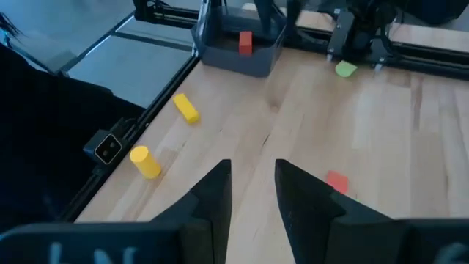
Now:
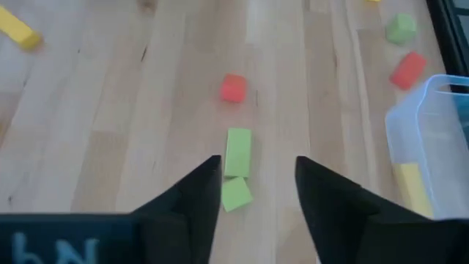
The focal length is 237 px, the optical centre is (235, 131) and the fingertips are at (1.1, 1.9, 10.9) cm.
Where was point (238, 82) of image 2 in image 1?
[340, 180]
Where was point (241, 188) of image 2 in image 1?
out of view
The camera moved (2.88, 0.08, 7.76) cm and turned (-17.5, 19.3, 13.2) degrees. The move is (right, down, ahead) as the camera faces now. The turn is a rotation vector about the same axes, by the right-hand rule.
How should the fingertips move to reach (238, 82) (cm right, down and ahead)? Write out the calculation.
Match in image 1: (340, 180)
Lens distortion: small, but the shift is too small to rely on once the turn is undone
Depth by eye ≈ 32.8 cm
Right of the camera = (x - centre x) · depth / focal length = (238 - 235) · 32.8 / 237 = 0.4 cm
Down from the camera = (y - centre y) · depth / focal length = (82 - 131) · 32.8 / 237 = -6.8 cm
From the fingertips = (right, down, depth) - fingertips = (0.4, -6.8, 32.8) - (1.1, 1.9, 10.9) = (-0.7, -8.7, 21.9) cm
Would closing now pinch that exact spot? no
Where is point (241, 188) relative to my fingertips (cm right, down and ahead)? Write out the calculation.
Match in image 1: out of view, so can't triangulate
Depth by eye ≈ 27.3 cm
Right of the camera = (x - centre x) · depth / focal length = (241 - 235) · 27.3 / 237 = 0.7 cm
Down from the camera = (y - centre y) · depth / focal length = (188 - 131) · 27.3 / 237 = 6.6 cm
From the fingertips = (right, down, depth) - fingertips = (0.7, 6.6, 27.3) - (1.1, 1.9, 10.9) = (-0.4, 4.7, 16.4) cm
Would closing now pinch that exact spot? no
